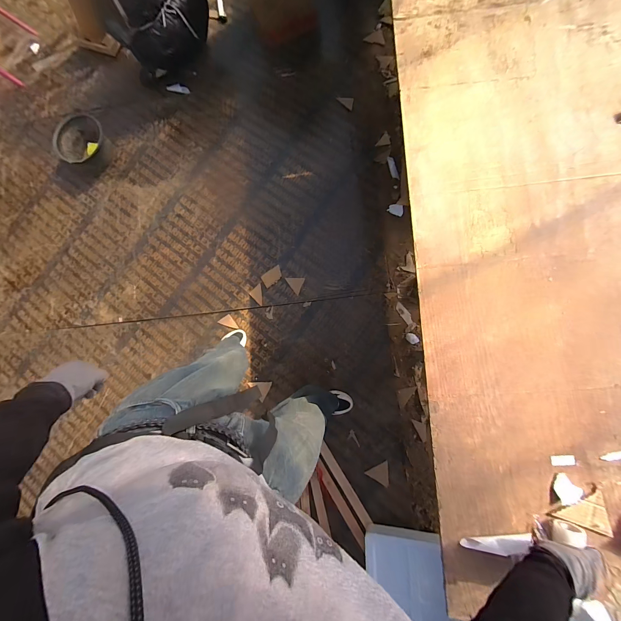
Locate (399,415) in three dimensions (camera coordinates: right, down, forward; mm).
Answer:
(401, 469, 1290)

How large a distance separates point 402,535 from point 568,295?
3.915 ft

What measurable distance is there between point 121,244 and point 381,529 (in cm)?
188.5

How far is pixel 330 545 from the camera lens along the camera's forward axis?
250 millimetres

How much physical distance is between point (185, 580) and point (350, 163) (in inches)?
63.07

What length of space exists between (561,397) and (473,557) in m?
0.40

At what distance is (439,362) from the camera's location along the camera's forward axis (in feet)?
2.19

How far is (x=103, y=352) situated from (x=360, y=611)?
168.4 centimetres

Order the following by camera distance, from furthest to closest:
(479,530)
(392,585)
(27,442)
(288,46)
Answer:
(288,46) → (392,585) → (479,530) → (27,442)

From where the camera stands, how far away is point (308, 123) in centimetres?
146.8

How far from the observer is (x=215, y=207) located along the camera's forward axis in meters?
1.50

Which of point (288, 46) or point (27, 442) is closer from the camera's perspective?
point (27, 442)

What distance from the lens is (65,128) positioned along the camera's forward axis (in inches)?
60.40

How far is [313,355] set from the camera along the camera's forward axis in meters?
1.34

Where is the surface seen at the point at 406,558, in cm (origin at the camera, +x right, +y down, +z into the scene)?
(41.3, 106.4, 123.6)

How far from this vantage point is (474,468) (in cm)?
65.2

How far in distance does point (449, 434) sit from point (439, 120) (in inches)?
30.38

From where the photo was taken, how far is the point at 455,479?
0.65 meters

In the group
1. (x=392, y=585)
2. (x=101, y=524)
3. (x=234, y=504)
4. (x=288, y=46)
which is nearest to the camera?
(x=101, y=524)

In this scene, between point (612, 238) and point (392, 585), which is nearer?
point (612, 238)

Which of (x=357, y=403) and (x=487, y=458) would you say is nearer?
(x=487, y=458)

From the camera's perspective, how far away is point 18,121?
1793 mm

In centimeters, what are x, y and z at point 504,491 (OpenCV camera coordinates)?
(43.8, 40.9, 65.0)
